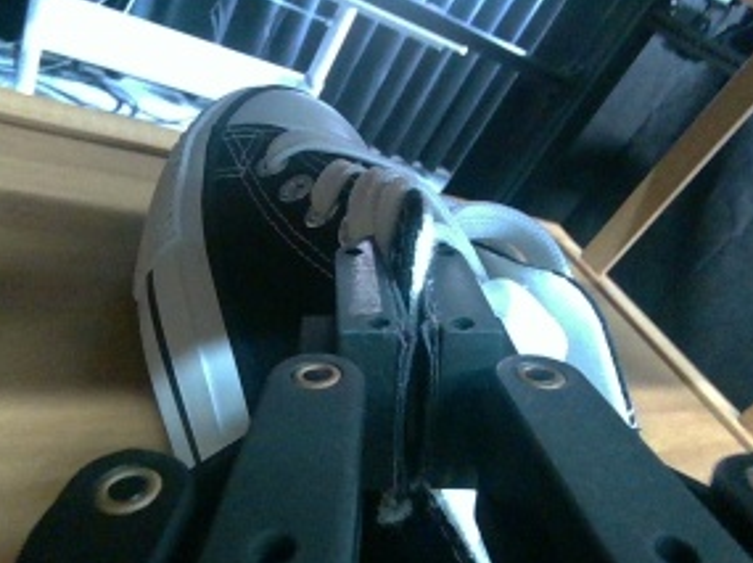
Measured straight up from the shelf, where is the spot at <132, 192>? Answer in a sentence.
Its height is 0 centimeters.
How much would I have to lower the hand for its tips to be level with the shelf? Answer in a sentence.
The tips are 6 centimeters up.
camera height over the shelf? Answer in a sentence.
The camera is at 12 centimeters.
